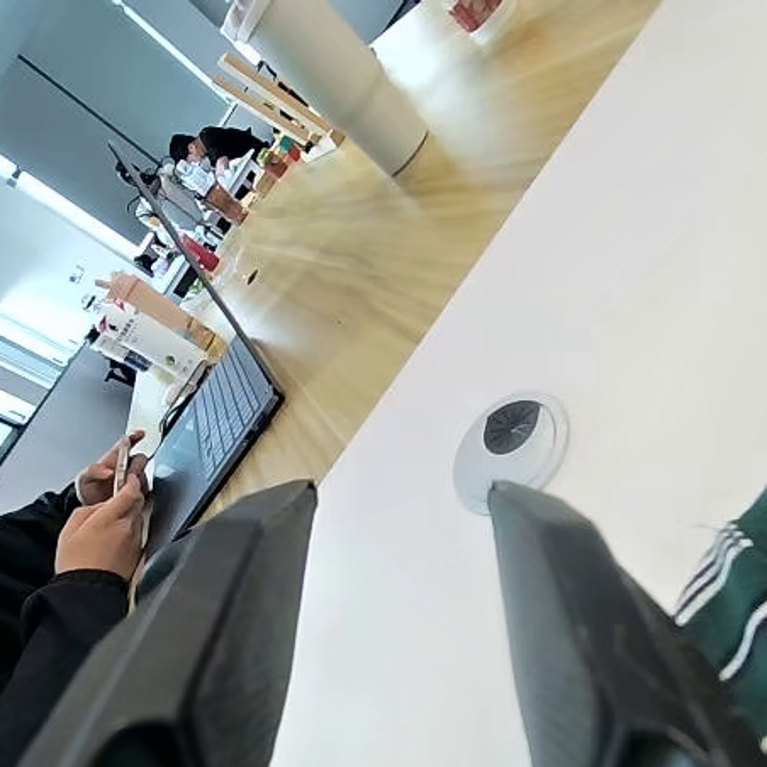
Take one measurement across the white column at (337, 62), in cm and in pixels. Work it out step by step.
Real span ≈ 7.6 cm
Edges: (306, 101), (359, 37)
Span in pixels = √((359 - 306)² + (101 - 37)²) = 83 px
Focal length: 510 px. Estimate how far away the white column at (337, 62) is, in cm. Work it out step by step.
Depth = focal length · real span / span in pixels = 510 · 7.6 / 83 = 46.7 cm
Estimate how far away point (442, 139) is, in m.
0.48
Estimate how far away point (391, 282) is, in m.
0.41
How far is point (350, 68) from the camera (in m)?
0.48
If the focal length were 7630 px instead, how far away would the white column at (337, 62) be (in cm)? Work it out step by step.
Depth = focal length · real span / span in pixels = 7630 · 7.6 / 83 = 698.7 cm
